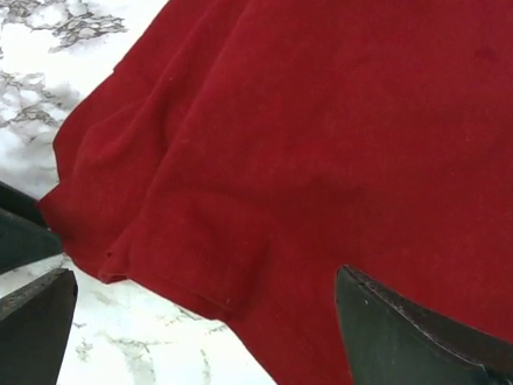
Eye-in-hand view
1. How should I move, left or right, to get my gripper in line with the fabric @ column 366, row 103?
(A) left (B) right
B
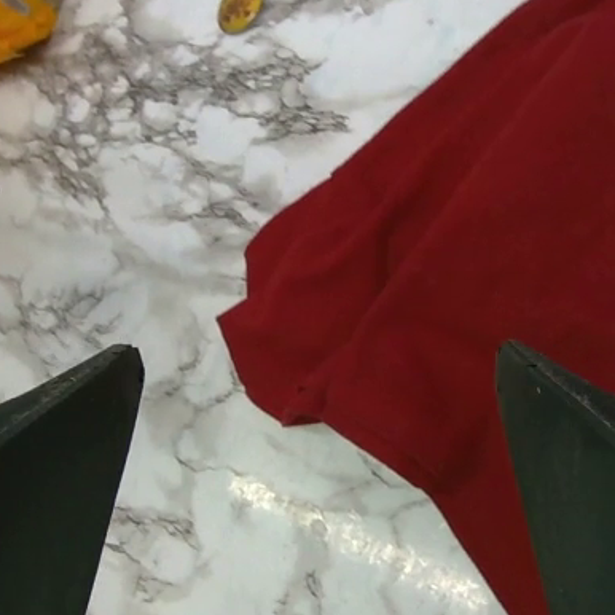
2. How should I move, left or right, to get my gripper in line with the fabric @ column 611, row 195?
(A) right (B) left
A
